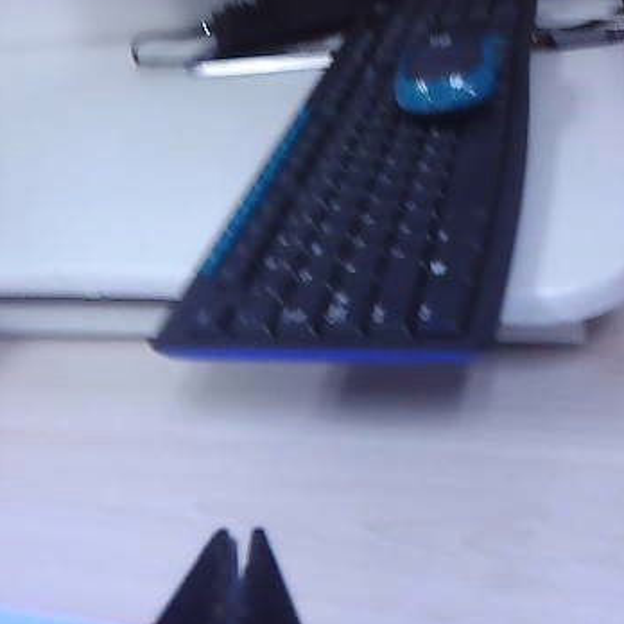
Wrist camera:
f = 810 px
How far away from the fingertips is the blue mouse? 36.6 centimetres
